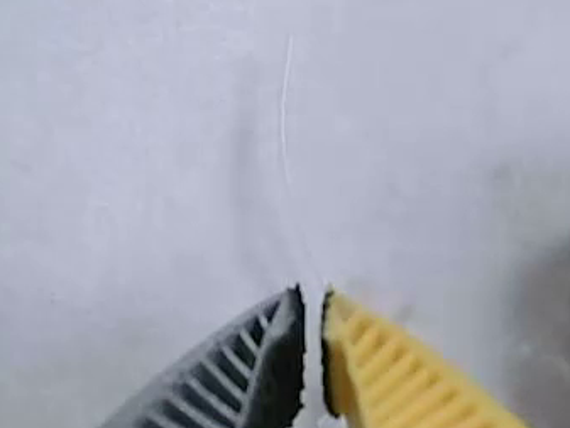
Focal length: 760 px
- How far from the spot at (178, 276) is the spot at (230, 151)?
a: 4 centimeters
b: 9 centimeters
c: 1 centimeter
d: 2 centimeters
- a: 4 centimeters
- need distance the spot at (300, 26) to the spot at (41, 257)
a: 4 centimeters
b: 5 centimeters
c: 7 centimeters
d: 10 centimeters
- d: 10 centimeters
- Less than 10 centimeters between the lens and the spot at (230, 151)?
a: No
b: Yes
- a: No
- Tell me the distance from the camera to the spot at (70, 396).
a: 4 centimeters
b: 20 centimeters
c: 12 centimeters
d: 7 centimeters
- b: 20 centimeters
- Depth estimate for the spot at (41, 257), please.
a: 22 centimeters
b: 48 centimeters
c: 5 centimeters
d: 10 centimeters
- a: 22 centimeters
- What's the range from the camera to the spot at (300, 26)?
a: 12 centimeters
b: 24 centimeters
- b: 24 centimeters
